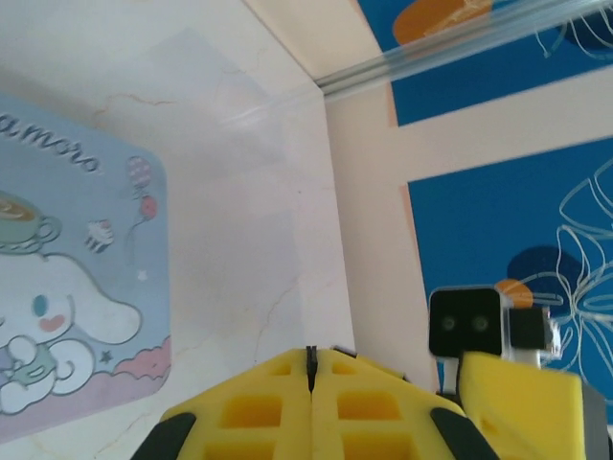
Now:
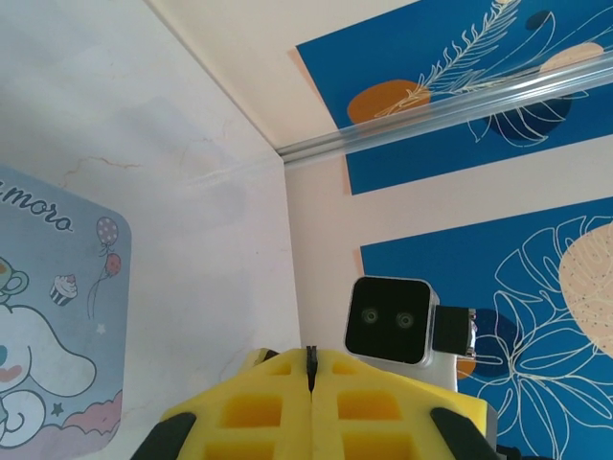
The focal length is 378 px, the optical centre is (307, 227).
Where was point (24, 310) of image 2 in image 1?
[60, 258]
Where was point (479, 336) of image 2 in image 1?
[538, 275]
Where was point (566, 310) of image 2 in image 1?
out of view
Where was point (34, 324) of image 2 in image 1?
[71, 272]
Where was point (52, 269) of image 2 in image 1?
[84, 214]
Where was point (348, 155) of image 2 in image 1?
[393, 82]
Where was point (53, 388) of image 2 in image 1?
[99, 336]
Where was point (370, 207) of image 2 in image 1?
[418, 139]
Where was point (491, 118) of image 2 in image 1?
[567, 25]
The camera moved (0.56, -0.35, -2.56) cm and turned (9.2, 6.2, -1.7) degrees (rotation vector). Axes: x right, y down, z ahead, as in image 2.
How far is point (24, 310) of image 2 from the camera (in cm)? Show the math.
In image 1: (60, 258)
Lens distortion: small
Corrected for the turn = (60, 258) rotated by (-9.2, -6.2, 1.7) degrees = (-13, 317)
Disparity in x = -13 - 24 = -37 px
Pixels from centre = -13 - 307 = -320 px
Depth = (focal length * move right - pixels from centre * move ahead) / disparity = (378 * 0.56 - (-320) * (-2.56)) / (-37) = (211.68 - 819.2) / (-37) = -607.52 / (-37) = 16.4 cm
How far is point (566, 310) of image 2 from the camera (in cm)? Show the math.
In image 1: out of view, so can't triangulate
Estimated depth ~ 60.0 cm
